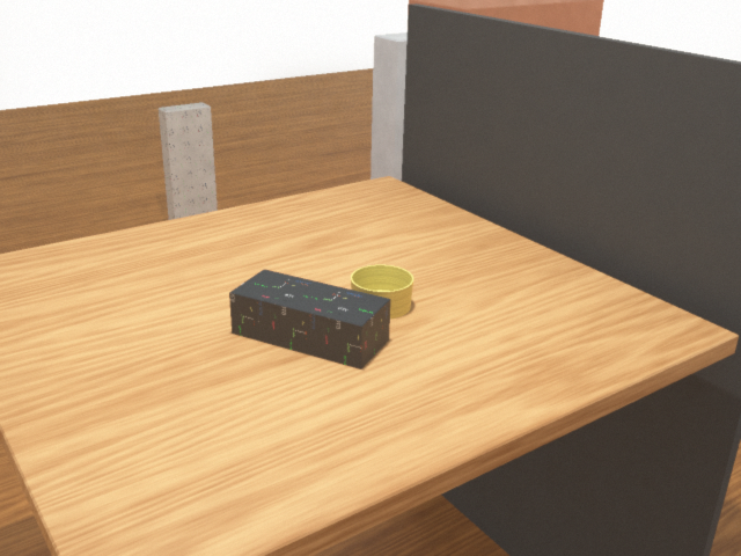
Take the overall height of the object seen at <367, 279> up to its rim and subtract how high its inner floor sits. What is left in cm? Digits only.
3.7
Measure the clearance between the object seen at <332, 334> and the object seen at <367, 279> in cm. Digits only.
3.9
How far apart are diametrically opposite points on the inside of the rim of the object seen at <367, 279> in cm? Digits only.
8.1
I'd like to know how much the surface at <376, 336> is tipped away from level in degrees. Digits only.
90
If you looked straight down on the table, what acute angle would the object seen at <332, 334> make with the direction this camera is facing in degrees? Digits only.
65
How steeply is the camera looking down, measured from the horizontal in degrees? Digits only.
25
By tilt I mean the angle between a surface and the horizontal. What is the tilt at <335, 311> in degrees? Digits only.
0
